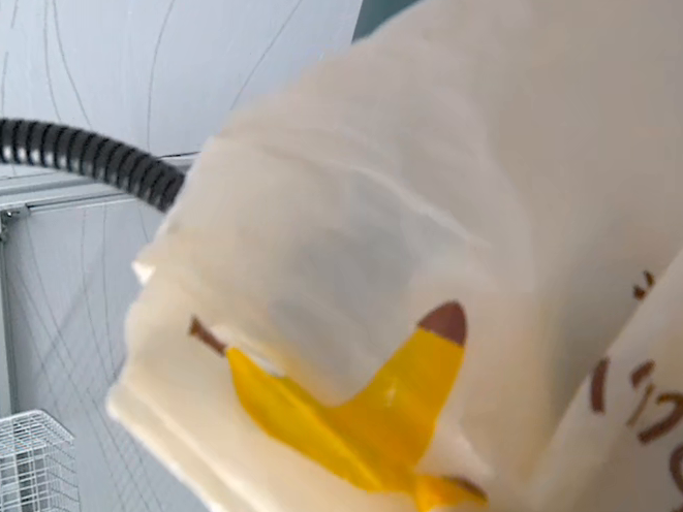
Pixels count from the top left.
Depth reading at pixel (88,119)? No need to be exact. -> 77 cm
How far apart, point to point, are pixel (88,119) and pixel (76,265)? No need to be exact. -> 17 cm
Give me the direct distance from pixel (187,90) to pixel (14,32). No need to be exact. -> 17 cm
Report the point-to-point distance between pixel (82,499) and pixel (7,284). No need to be exact. -> 25 cm
